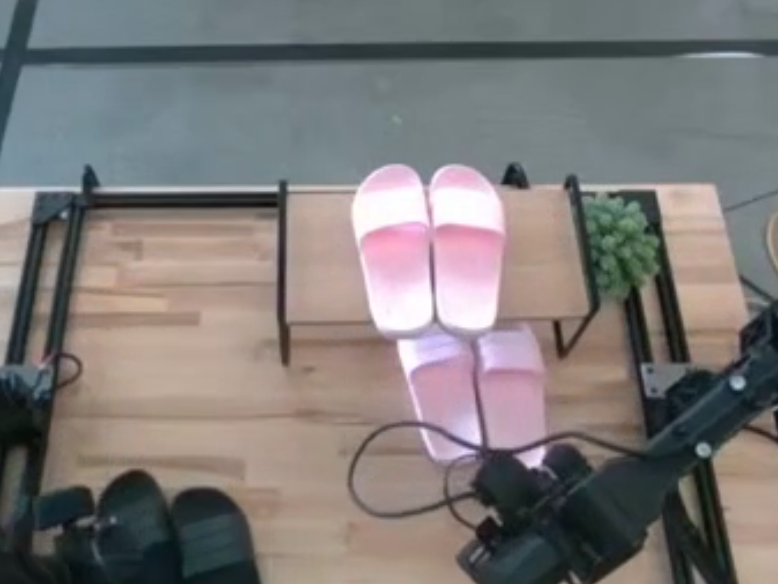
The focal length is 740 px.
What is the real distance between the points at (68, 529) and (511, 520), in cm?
48.5
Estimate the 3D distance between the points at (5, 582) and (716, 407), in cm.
62.9
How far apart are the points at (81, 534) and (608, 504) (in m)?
0.559
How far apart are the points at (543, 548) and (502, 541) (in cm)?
13.8
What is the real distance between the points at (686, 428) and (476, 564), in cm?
26.2
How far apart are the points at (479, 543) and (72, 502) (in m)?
0.447
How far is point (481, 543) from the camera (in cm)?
76.9
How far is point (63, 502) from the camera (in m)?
0.824
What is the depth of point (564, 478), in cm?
80.1
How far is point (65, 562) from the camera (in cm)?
76.1
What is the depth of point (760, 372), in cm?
61.7
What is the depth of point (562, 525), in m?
0.661
